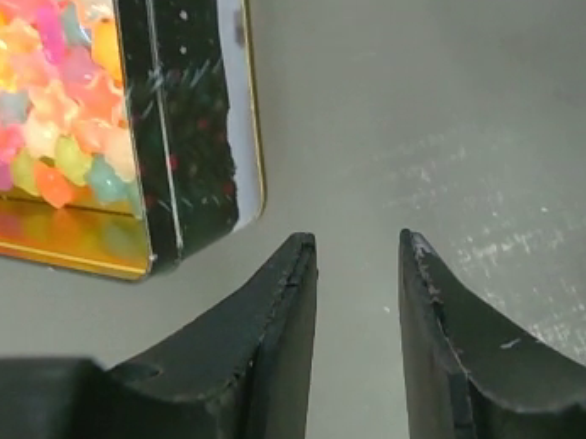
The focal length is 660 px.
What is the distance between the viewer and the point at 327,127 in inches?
8.51

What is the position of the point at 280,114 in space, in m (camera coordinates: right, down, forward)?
(-0.004, -0.036, 0.225)

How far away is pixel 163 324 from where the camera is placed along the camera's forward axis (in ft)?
0.95

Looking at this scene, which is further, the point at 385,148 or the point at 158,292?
the point at 158,292

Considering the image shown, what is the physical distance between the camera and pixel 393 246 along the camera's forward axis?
0.713ft

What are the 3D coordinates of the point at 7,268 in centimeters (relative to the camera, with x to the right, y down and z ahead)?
(-13.9, 2.3, 33.8)

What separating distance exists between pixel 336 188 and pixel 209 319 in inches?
5.12

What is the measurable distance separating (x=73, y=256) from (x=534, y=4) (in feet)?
0.55

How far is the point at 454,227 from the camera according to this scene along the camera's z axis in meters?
0.20

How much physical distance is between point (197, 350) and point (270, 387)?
15 mm

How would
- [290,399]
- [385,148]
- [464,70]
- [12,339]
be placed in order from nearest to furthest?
[290,399], [464,70], [385,148], [12,339]

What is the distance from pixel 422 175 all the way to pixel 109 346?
0.18m

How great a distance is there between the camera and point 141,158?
0.616 feet

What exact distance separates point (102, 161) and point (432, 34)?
0.14 m

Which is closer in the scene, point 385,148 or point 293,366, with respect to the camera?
point 293,366

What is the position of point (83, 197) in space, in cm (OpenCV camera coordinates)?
(-8.5, -0.9, 27.8)

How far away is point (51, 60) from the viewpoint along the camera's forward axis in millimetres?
257

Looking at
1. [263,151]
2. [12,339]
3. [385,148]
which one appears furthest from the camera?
[12,339]

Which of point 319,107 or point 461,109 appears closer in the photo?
point 461,109

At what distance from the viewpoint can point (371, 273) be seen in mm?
225

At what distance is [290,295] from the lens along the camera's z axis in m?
0.10

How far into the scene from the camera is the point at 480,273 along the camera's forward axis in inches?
8.02

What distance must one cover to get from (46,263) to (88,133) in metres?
0.06
